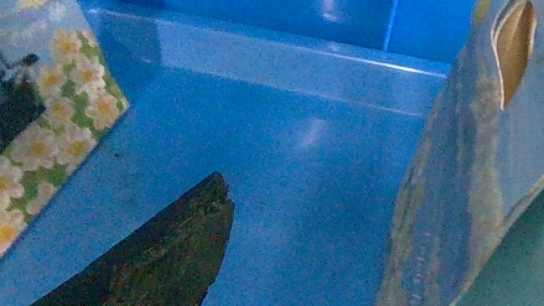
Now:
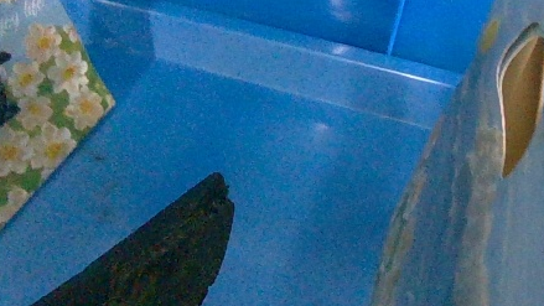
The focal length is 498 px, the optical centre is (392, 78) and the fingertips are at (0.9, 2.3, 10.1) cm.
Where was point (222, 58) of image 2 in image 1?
[224, 61]
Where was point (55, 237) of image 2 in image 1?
[82, 226]
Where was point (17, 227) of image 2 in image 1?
[48, 218]
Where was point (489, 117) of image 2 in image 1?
[487, 72]
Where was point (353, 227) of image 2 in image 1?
[359, 210]
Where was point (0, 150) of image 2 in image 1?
[30, 146]
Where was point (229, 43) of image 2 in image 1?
[231, 47]
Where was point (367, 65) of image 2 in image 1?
[364, 60]
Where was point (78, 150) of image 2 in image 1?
[98, 148]
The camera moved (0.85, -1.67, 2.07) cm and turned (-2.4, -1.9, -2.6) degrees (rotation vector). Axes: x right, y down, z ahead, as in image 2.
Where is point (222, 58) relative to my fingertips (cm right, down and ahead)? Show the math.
Match in image 1: (224, 61)
Lens distortion: small
Without the rotation = (224, 61) rotated by (2.4, 1.9, 2.6) degrees = (243, 33)
Shift in y = 33 - 58 = -25 px
Pixels from centre = 33 - 78 = -45 px
Depth = (focal length * move down - pixels from centre * move ahead) / shift = (498 * (-1.67) - (-45) * 2.07) / (-25) = (-831.66 - (-93.15)) / (-25) = -738.51 / (-25) = 29.5 cm
Right of the camera = (x - centre x) * depth / focal length = (222 - 392) * 29.5 / 498 = -10.1 cm
Down from the camera = (y - centre y) * depth / focal length = (58 - 78) * 29.5 / 498 = -1.2 cm
Offset = (right, down, depth) - fingertips = (-10.1, -1.2, 29.5) - (0.9, 2.3, 10.1) = (-11.0, -3.5, 19.4) cm
Would closing now pinch that exact spot? no
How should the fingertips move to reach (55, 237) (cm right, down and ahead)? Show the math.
Match in image 1: (82, 226)
Lens distortion: small
Without the rotation = (82, 226) rotated by (2.4, 1.9, 2.6) degrees = (102, 188)
Shift in y = 188 - 237 = -49 px
Pixels from centre = 188 - 78 = 110 px
Depth = (focal length * move down - pixels from centre * move ahead) / shift = (498 * (-1.67) - 110 * 2.07) / (-49) = (-831.66 - 227.7) / (-49) = -1059.36 / (-49) = 21.6 cm
Right of the camera ~ -14.8 cm
Down from the camera ~ 7.0 cm
Offset = (right, down, depth) - fingertips = (-14.8, 7.0, 21.6) - (0.9, 2.3, 10.1) = (-15.7, 4.7, 11.5) cm
Would closing now pinch that exact spot? no
